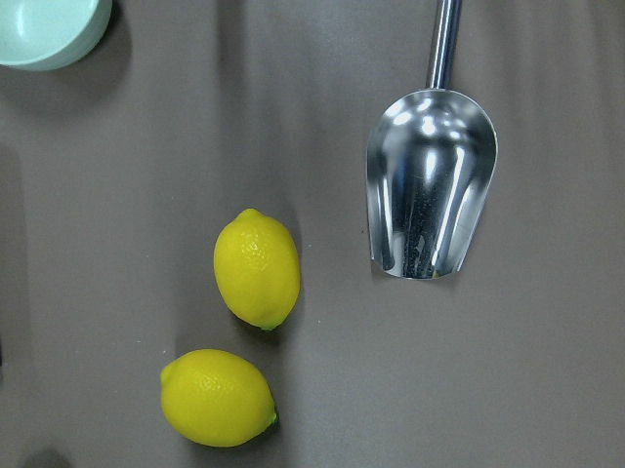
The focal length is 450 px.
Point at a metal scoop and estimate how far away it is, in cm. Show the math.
Pixel: (430, 195)
Endpoints: (369, 139), (496, 139)
Span in pixels = 496 − 369 = 127 px
Real span ≈ 9.3 cm
Distance from the camera = focal length × real span / span in pixels = 450 × 9.3 / 127 = 33.0 cm
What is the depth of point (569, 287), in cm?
36.9
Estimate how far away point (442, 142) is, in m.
0.340
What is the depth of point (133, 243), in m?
0.392
